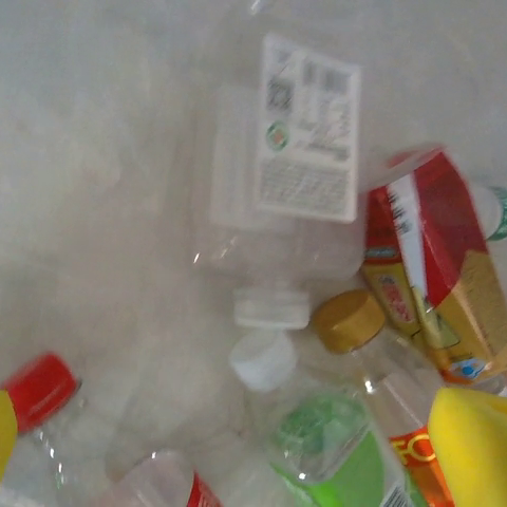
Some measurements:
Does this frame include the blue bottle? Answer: no
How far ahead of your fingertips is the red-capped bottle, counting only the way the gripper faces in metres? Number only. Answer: 0.055
